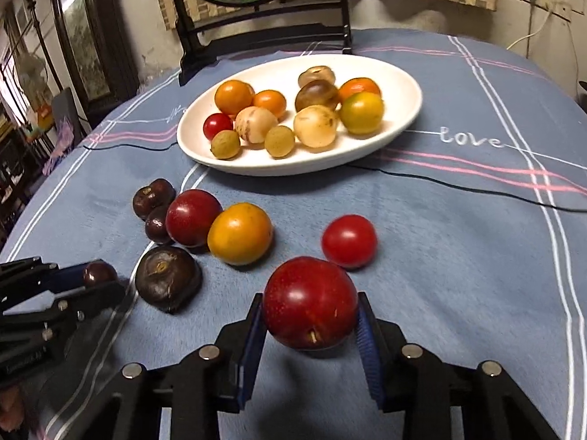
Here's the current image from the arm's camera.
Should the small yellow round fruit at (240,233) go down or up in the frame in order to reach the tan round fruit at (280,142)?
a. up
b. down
a.

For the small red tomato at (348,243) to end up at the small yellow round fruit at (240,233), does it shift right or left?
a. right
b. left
b.

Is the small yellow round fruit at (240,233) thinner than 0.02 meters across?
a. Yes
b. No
b.

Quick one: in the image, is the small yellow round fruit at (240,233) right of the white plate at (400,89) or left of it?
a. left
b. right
a.

